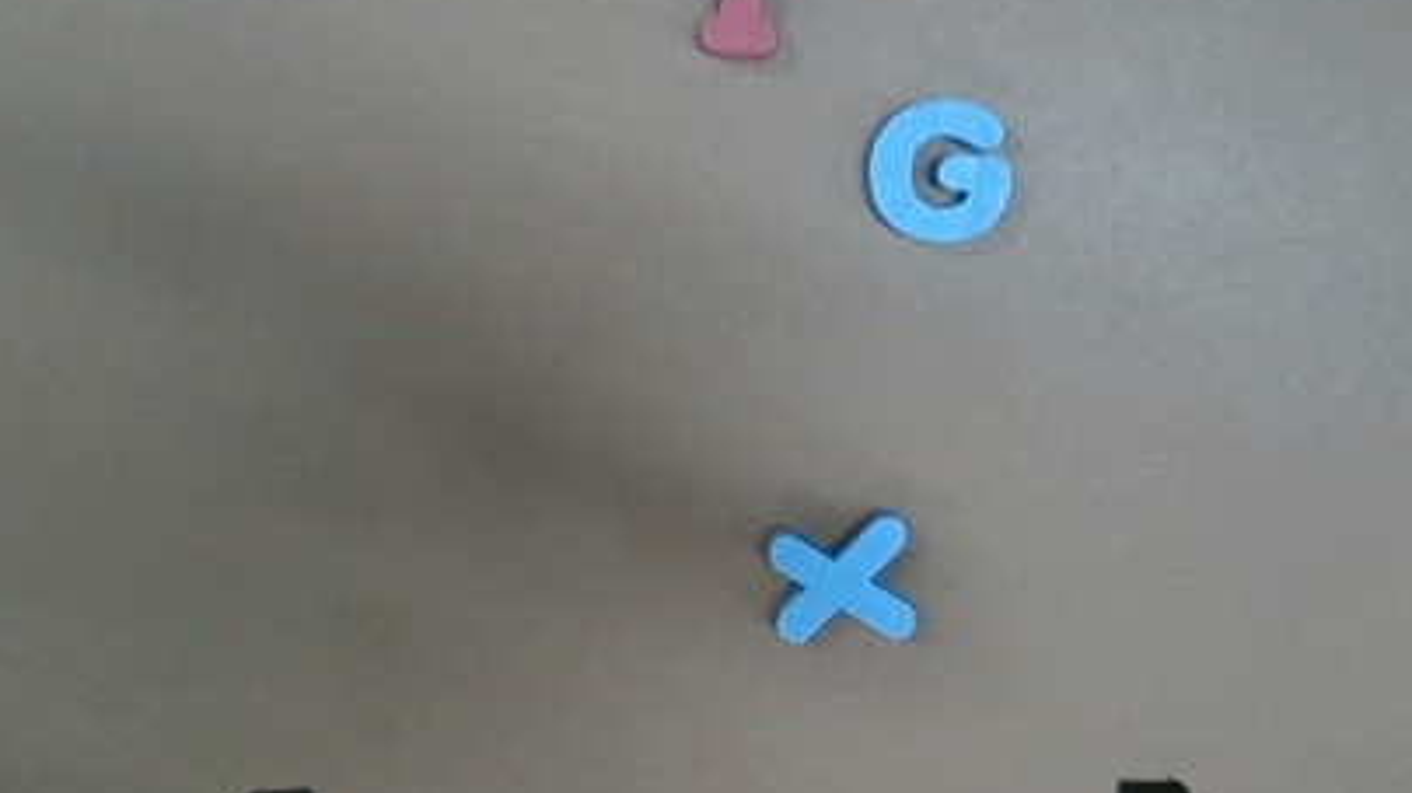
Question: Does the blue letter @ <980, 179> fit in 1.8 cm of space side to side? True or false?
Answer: False.

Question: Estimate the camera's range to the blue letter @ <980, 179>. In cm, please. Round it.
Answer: 30 cm.

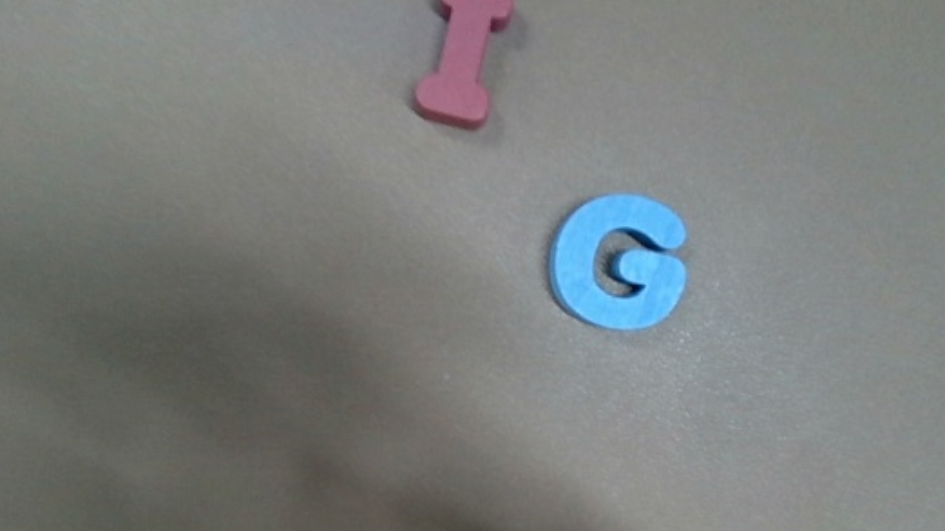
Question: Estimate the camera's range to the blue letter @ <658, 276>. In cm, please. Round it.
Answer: 16 cm.

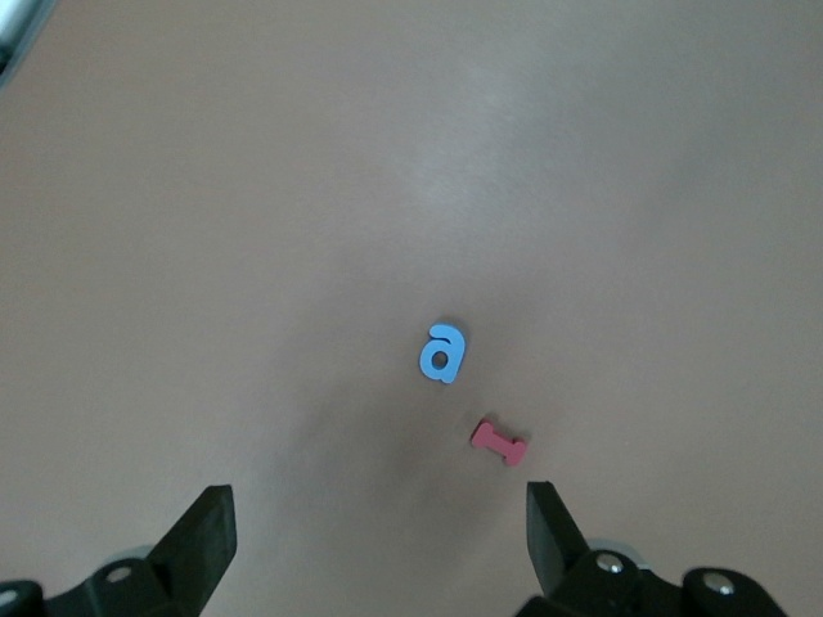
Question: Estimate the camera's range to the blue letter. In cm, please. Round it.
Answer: 30 cm.

